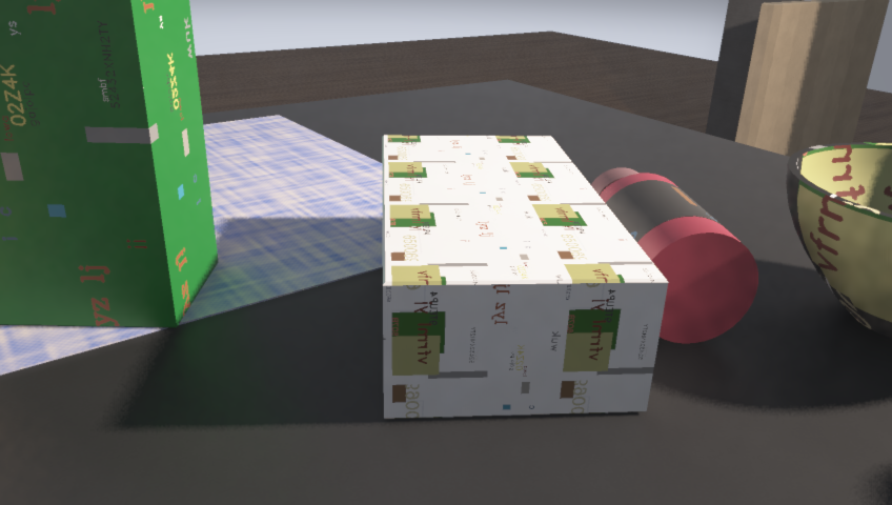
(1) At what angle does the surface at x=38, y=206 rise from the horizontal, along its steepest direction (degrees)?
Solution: 90
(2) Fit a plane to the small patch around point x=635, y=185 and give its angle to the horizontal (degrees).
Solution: 20
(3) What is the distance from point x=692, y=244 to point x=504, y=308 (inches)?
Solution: 3
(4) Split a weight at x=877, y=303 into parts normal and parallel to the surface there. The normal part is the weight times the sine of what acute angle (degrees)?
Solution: 38
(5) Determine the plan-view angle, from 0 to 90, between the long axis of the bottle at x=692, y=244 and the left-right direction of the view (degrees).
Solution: 85
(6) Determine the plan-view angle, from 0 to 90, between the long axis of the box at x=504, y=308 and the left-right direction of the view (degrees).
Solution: 85
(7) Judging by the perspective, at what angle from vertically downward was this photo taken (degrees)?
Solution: 66
